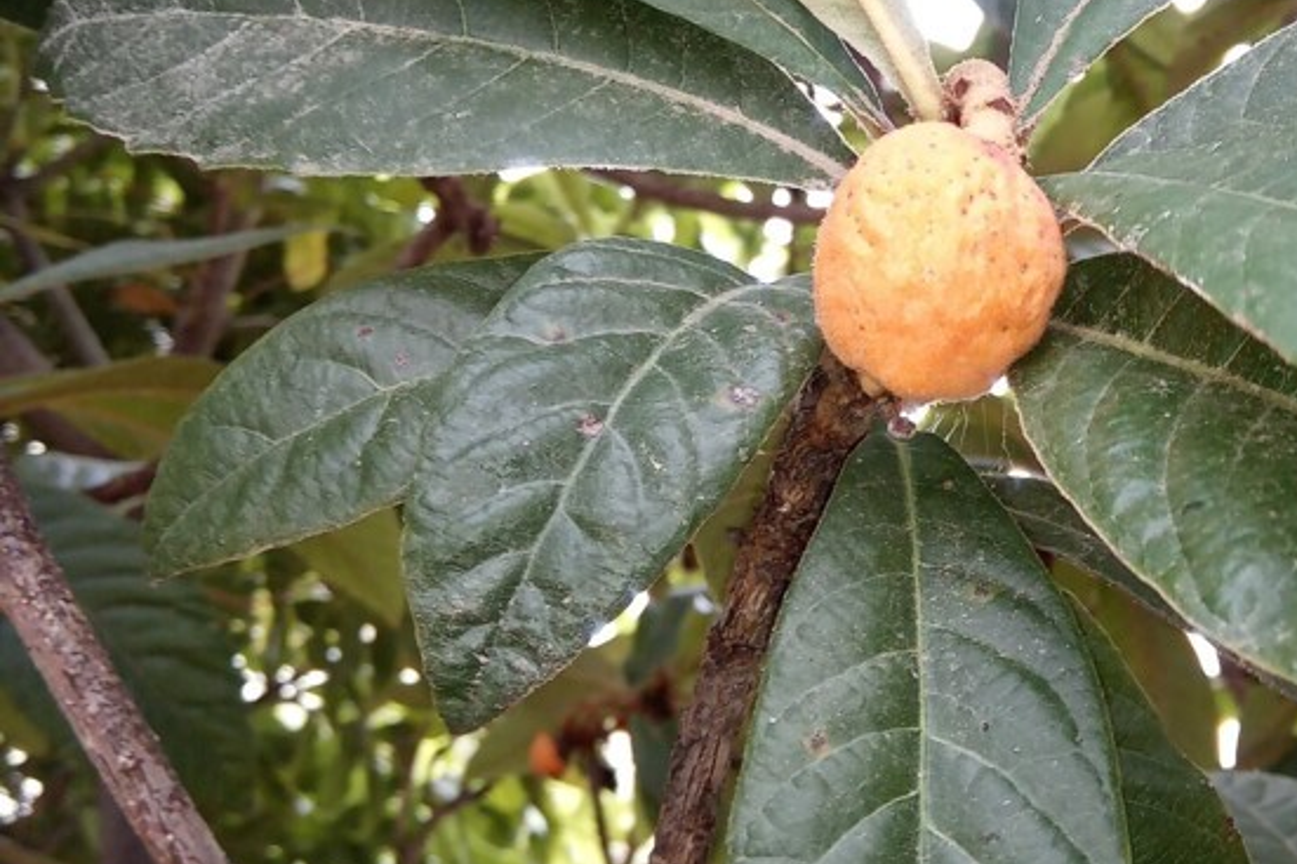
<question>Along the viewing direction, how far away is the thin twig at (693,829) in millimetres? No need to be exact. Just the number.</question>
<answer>464</answer>
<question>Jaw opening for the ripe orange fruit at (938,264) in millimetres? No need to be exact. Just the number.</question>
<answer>38</answer>
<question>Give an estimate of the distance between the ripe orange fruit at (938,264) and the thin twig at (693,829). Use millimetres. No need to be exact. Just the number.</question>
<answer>96</answer>
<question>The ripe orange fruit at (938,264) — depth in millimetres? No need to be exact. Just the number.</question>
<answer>433</answer>
